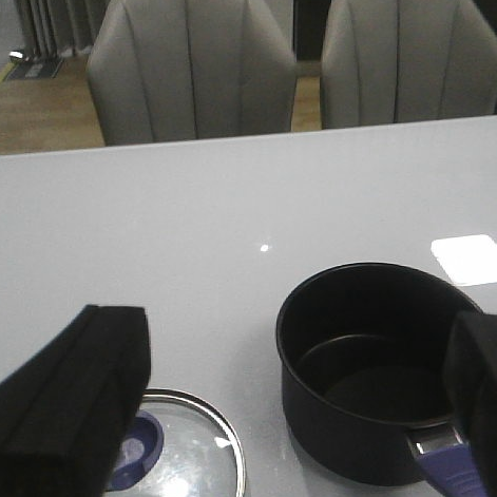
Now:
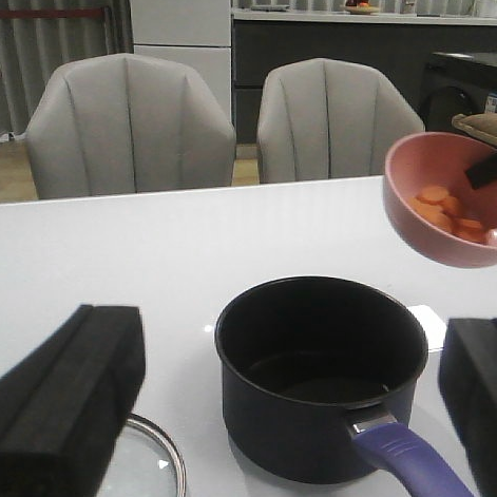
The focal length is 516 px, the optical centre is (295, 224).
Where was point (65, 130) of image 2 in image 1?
[125, 62]
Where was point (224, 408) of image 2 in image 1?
[283, 399]
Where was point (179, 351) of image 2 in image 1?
[240, 325]
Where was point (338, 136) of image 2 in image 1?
[407, 65]
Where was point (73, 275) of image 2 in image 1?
[136, 234]
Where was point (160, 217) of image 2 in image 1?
[220, 168]
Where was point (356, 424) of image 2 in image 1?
[419, 443]
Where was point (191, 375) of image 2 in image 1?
[251, 352]
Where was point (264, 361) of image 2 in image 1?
[323, 342]
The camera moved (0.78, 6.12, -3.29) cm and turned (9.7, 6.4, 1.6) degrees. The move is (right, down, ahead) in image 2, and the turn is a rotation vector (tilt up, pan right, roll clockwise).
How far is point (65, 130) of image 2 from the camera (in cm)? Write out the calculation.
Same point in image 1: (125, 62)
Lens distortion: small
Corrected for the turn = (125, 62) rotated by (-9.7, -6.4, -1.6) degrees = (63, 155)
Shift in y = 155 - 130 = 25 px
Pixels from centre = 155 - 224 = -69 px
Depth = (focal length × move down - pixels from centre × move ahead) / shift = (516 × 6.12 - (-69) × (-3.29)) / 25 = (3157.92 - 227.01) / 25 = 2930.91 / 25 = 117.2 cm
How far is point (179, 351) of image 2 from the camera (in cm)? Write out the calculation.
Same point in image 1: (240, 325)
Lens distortion: small
Corrected for the turn = (240, 325) rotated by (-9.7, -6.4, -1.6) degrees = (181, 425)
Shift in y = 425 - 351 = 74 px
Pixels from centre = 425 - 224 = 201 px
Depth = (focal length × move down - pixels from centre × move ahead) / shift = (516 × 6.12 - 201 × (-3.29)) / 74 = (3157.92 - (-661.29)) / 74 = 3819.21 / 74 = 51.6 cm
